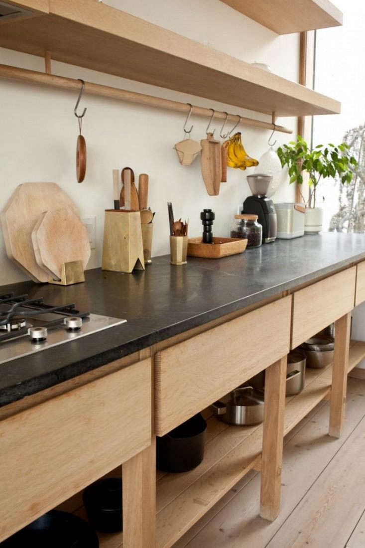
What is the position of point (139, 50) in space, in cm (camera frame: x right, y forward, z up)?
(-12, 144, 60)

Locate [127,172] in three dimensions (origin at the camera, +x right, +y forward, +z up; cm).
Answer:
(-18, 178, 34)

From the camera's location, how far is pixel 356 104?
3070 millimetres

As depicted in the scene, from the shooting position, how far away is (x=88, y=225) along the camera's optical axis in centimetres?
173

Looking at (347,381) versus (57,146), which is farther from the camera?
(347,381)

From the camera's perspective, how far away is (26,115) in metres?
1.48

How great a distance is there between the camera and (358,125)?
3.08 meters

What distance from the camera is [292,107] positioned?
2.50 meters

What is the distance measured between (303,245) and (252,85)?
2.53 feet

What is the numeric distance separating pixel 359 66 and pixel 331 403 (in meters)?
1.90

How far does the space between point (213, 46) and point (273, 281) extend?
49.3 inches

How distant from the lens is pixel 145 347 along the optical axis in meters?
1.01

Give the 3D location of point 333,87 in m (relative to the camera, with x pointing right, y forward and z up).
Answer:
(0.89, 3.14, 1.09)

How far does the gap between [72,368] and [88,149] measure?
40.8 inches

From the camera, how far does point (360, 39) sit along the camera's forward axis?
3.02 meters

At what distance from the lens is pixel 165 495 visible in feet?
4.82

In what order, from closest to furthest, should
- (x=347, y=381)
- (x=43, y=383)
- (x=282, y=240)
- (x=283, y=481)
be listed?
(x=43, y=383) → (x=283, y=481) → (x=282, y=240) → (x=347, y=381)

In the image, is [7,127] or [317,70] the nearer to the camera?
[7,127]

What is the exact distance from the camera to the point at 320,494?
197 centimetres

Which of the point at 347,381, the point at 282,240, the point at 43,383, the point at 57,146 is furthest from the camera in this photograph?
the point at 347,381

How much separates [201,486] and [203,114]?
4.52 ft

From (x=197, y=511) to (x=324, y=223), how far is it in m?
2.25

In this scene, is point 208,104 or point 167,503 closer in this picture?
point 167,503
